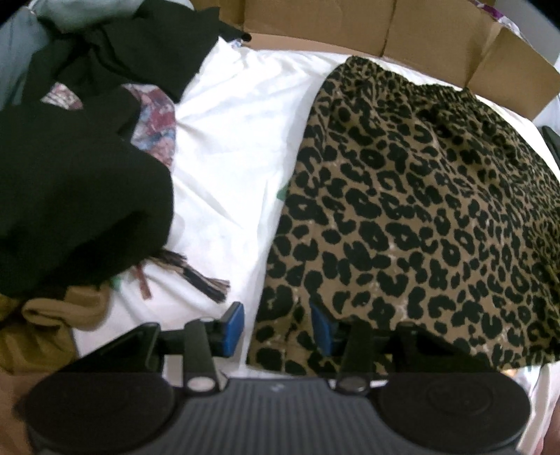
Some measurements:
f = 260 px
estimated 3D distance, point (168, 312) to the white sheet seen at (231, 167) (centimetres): 13.2
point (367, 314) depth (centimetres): 17.4
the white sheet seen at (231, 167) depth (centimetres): 22.0
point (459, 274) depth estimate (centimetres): 18.7
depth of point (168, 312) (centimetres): 16.2
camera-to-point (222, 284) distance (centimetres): 17.5
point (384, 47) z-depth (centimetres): 39.4
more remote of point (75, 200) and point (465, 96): point (465, 96)
